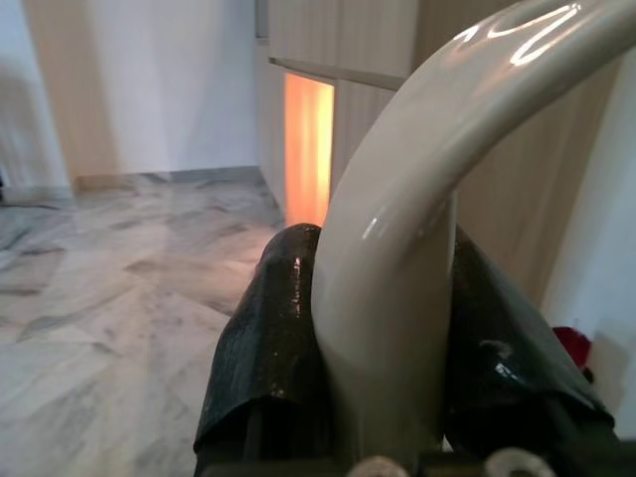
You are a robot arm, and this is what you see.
How far away does pixel (38,399) sit from the point where this was shot in m?
=> 0.975
I need to know which is nearer the camera, pixel (556,148) or pixel (116,388).
=> pixel (556,148)
Pixel (514,454) — depth in m?
=> 0.063
How far is pixel (555,298) to pixel (604,293) in m?
=> 0.121
